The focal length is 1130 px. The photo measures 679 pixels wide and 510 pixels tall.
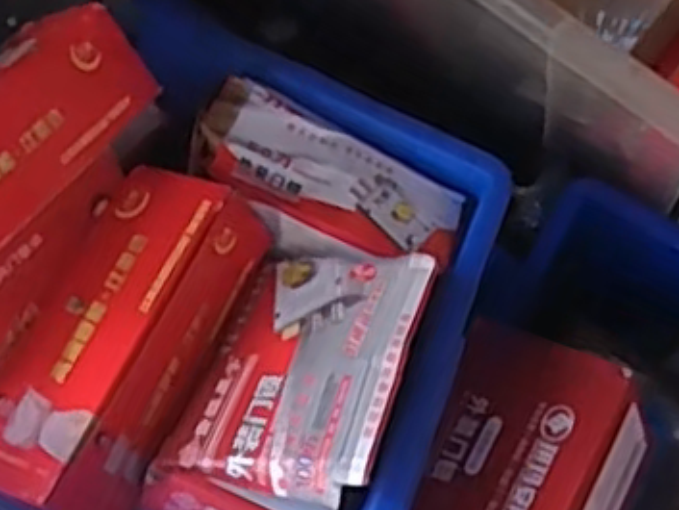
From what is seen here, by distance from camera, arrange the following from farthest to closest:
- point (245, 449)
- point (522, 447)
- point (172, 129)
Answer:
point (172, 129) → point (522, 447) → point (245, 449)

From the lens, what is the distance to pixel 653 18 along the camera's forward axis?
0.623 metres

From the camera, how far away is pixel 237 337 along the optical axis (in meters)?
0.527

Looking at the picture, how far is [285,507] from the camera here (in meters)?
0.481

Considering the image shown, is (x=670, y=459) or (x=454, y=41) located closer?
(x=670, y=459)

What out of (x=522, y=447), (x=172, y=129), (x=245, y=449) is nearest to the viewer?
(x=245, y=449)

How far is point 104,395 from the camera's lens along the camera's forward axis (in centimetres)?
48.7

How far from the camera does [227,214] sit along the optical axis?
52.7 cm

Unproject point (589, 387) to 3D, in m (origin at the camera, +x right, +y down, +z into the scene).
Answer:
(0.121, 0.064, 0.537)

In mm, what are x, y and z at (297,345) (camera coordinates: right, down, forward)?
(-19, 41, 505)

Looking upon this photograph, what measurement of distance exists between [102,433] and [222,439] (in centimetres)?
5.0

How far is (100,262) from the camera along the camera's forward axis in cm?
52.9

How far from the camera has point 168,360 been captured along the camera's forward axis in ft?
1.661

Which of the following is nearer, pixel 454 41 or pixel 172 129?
pixel 172 129

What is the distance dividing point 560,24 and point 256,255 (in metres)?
0.191

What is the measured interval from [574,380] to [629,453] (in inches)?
2.00

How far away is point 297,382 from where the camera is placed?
488mm

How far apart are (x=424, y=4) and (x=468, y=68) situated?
0.159 feet

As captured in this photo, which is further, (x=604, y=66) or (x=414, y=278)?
(x=604, y=66)

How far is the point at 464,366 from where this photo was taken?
56.5cm

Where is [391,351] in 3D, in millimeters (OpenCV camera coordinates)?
(22, 41, 480)

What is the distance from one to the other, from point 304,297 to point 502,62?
24.9 centimetres

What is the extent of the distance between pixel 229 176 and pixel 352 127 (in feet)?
0.246
